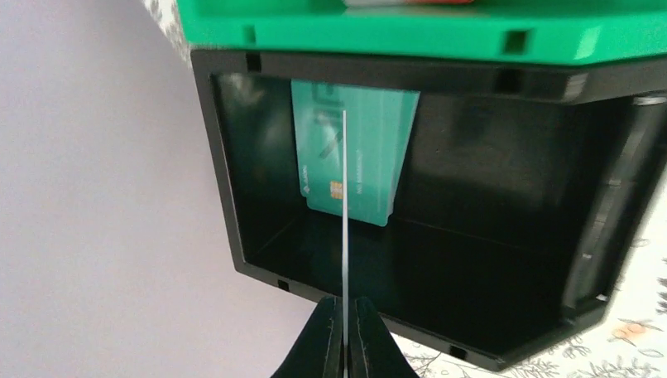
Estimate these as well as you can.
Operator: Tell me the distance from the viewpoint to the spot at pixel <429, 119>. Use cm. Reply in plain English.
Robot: Around 19.2 cm.
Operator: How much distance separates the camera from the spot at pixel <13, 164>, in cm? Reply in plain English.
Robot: 20.8 cm, roughly.
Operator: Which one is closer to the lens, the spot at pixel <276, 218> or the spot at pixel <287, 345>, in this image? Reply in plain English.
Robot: Closer: the spot at pixel <276, 218>
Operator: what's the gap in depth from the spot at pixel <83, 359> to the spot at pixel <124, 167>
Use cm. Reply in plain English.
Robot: 5.1 cm behind.
